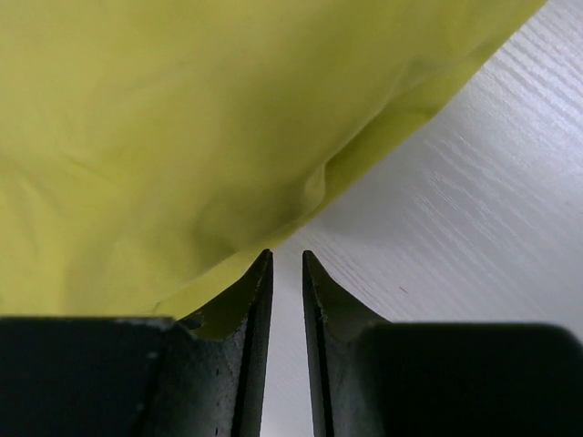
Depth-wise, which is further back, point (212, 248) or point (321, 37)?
Point (212, 248).
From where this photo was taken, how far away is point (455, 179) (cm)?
13.9 centimeters.
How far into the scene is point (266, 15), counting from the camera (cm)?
12.8 centimeters.
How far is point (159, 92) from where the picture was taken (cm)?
15.6 centimeters.
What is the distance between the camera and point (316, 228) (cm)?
16.6 centimeters.
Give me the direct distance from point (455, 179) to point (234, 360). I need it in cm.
11.6 centimeters.
